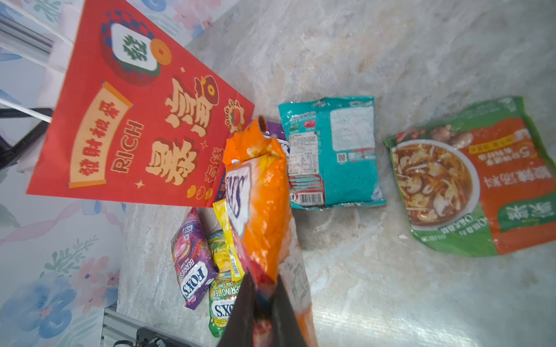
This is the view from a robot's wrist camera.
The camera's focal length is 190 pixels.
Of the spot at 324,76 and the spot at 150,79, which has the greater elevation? spot at 150,79
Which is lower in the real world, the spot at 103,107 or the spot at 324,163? spot at 324,163
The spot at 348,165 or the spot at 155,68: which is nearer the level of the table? spot at 348,165
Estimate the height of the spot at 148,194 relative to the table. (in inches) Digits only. 6.5
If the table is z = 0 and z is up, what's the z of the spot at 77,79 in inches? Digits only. 10.2
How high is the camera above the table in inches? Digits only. 11.9
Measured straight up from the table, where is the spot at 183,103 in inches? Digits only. 6.1
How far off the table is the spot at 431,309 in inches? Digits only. 0.0
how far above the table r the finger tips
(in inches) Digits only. 8.5
